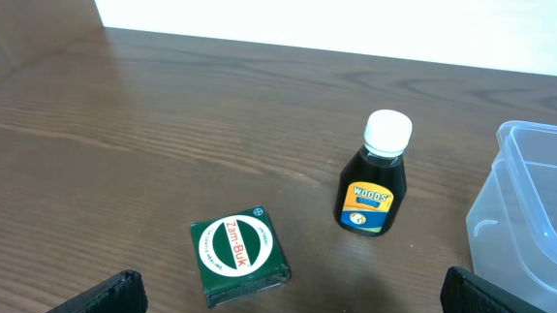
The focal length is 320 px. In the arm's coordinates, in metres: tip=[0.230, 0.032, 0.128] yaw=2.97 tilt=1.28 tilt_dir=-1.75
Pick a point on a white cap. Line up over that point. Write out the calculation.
White cap: pixel (390, 126)
Going straight down, the gripper lands: below the picture
Offset right in the picture ≈ 0.073 m
Offset up in the picture ≈ 0.134 m
Picture right, in the arm's axes = (cos(yaw), sin(yaw)) = (cos(2.97), sin(2.97)) = (-0.985, 0.171)
Picture up, in the arm's axes = (-sin(yaw), cos(yaw)) = (-0.171, -0.985)
Move = offset right × picture right + offset up × picture up = 0.073 × (-0.985, 0.171) + 0.134 × (-0.171, -0.985) = (-0.095, -0.120) m
New position = tip + move = (0.230, 0.032) + (-0.095, -0.120) = (0.135, -0.088) m
Distance to move = √((-0.095)² + (-0.120)²) = 0.153 m
Lined up before moving (within 0.02 m)? 0.153 ≥ 0.02, so no
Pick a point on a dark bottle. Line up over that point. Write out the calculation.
Dark bottle: pixel (373, 180)
Going straight down, the gripper lands: below the picture
Offset right in the picture ≈ 0.069 m
Offset up in the picture ≈ 0.126 m
Picture right, in the arm's axes = (cos(yaw), sin(yaw)) = (cos(2.97), sin(2.97)) = (-0.985, 0.171)
Picture up, in the arm's axes = (-sin(yaw), cos(yaw)) = (-0.171, -0.985)
Move = offset right × picture right + offset up × picture up = 0.069 × (-0.985, 0.171) + 0.126 × (-0.171, -0.985) = (-0.090, -0.112) m
New position = tip + move = (0.230, 0.032) + (-0.090, -0.112) = (0.140, -0.080) m
Distance to move = √((-0.090)² + (-0.112)²) = 0.144 m
Lined up before moving (within 0.02 m)? 0.144 ≥ 0.02, so no
